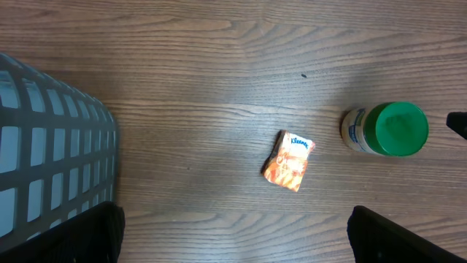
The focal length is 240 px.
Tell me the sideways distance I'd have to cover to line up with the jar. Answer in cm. 17.9 right
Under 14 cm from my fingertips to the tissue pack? Nope
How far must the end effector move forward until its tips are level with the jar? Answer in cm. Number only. 17.9
